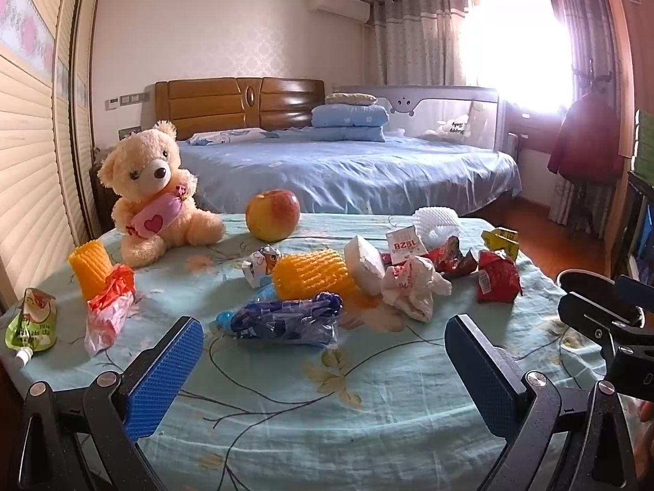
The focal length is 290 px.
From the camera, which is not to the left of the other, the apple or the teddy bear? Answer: The apple.
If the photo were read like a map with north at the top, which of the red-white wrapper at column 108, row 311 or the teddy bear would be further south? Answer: The red-white wrapper.
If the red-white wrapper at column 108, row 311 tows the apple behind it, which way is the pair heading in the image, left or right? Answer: Left.
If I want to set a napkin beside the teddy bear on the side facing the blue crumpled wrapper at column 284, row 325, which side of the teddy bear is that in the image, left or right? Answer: Right.
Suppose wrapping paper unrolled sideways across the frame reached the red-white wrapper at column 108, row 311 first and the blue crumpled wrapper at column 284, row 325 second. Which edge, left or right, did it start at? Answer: Left.
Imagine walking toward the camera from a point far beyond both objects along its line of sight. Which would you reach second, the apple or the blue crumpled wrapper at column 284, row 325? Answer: The blue crumpled wrapper.
